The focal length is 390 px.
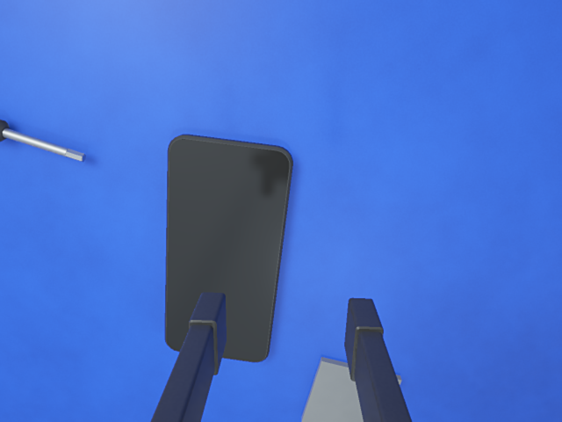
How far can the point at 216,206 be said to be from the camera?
0.785 ft

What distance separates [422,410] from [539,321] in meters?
0.105

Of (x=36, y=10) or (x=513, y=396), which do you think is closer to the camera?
(x=36, y=10)

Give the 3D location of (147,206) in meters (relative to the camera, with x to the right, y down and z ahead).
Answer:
(-0.087, -0.003, 0.252)

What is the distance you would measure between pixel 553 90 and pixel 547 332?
0.521ft

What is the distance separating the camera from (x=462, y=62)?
21.1 centimetres

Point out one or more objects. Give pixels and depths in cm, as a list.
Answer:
- screwdriver (39,142): 23.2 cm
- phone (226,236): 24.6 cm
- tile (333,395): 28.6 cm

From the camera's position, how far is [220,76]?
0.728 feet

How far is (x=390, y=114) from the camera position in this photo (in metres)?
0.222

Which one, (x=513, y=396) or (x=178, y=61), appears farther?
(x=513, y=396)

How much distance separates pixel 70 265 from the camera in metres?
0.271

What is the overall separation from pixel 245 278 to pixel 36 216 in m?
0.146

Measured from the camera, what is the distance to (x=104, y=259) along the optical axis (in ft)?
0.876

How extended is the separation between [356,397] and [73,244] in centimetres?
22.9

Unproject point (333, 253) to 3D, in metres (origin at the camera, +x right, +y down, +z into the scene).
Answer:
(0.034, 0.028, 0.253)

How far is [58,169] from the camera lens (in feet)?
0.812

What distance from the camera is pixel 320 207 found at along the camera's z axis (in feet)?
0.800
